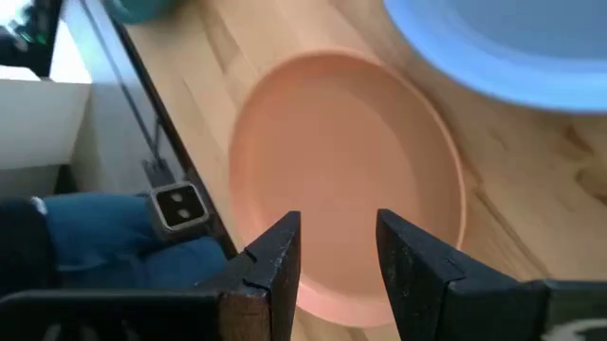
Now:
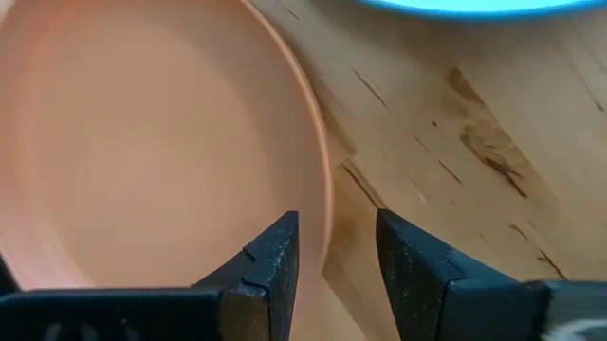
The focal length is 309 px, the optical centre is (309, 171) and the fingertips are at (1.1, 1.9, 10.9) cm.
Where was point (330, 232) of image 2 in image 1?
[461, 238]
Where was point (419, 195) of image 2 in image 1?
[536, 218]
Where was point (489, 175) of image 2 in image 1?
[600, 208]
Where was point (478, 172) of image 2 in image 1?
[589, 205]
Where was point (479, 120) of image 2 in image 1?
[591, 165]
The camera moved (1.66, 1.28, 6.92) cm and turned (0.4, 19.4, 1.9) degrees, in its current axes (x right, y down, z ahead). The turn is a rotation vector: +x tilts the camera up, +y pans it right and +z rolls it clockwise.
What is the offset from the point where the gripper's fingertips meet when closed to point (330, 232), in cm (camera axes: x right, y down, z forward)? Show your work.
Match in image 1: (461, 238)
Lens distortion: small
With the camera's turn undone = (461, 238) rotated by (-0.4, -19.4, -1.9) degrees = (348, 231)
Shift in x = 348 − 330 = 18 px
Pixels from centre = 348 − 309 = 39 px
Depth = (focal length × move right − pixels from centre × move ahead) ÷ shift = (309 × 1.66 − 39 × 6.92) ÷ 18 = (512.94 − 269.88) ÷ 18 = 243.06 ÷ 18 = 13.5 cm
Right of the camera = (x − centre x) × depth ÷ focal length = (330 − 309) × 13.5 ÷ 309 = 0.9 cm
Down from the camera = (y − centre y) × depth ÷ focal length = (232 − 171) × 13.5 ÷ 309 = 2.7 cm
From the fingertips = (right, down, depth) − fingertips = (0.9, 2.7, 13.5) − (1.1, 1.9, 10.9) = (-0.2, 0.8, 2.6) cm
Between the fingers? no
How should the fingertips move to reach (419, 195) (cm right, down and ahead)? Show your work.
Match in image 1: (536, 218)
Lens distortion: small, but the point shifts too little to triangulate reliably
Depth by eye ≈ 11.5 cm
Right of the camera = (x − centre x) × depth ÷ focal length = (419 − 309) × 11.5 ÷ 309 = 4.1 cm
Down from the camera = (y − centre y) × depth ÷ focal length = (195 − 171) × 11.5 ÷ 309 = 0.9 cm
From the fingertips = (right, down, depth) − fingertips = (4.1, 0.9, 11.5) − (1.1, 1.9, 10.9) = (3.0, -1.0, 0.6) cm
Between the fingers? maybe
